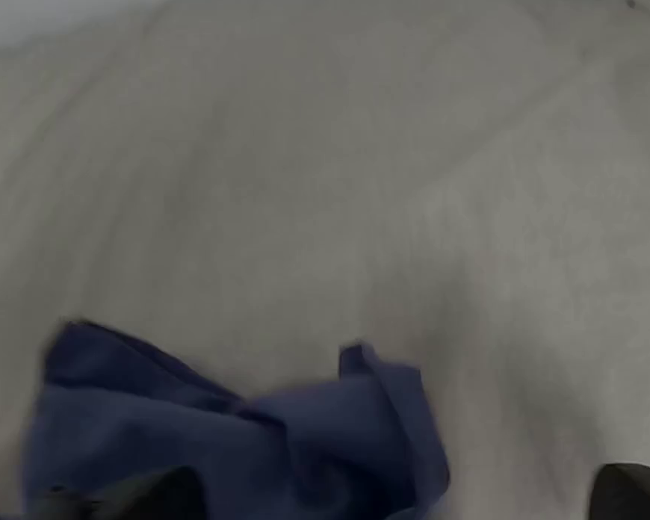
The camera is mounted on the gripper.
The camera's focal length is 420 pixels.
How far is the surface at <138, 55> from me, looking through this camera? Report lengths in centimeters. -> 44
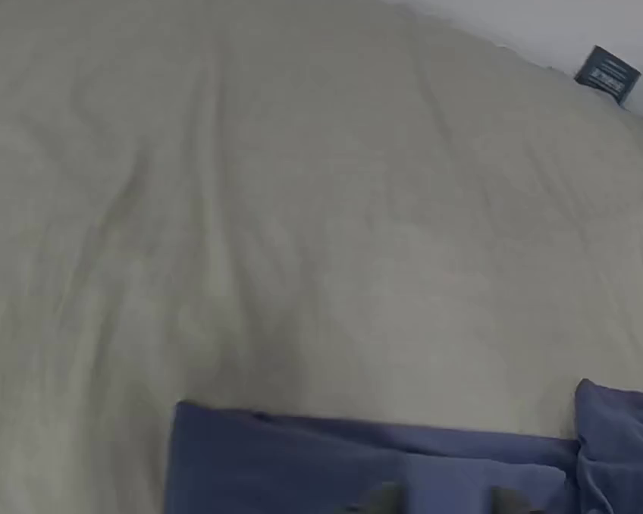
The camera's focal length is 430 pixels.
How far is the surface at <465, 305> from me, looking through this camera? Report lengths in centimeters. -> 31
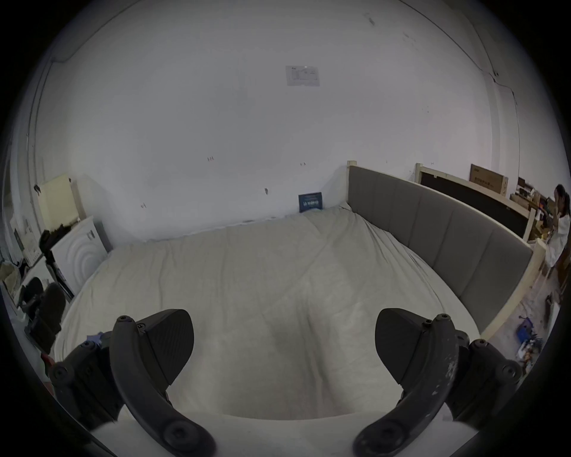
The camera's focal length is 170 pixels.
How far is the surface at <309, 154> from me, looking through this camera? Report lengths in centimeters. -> 108
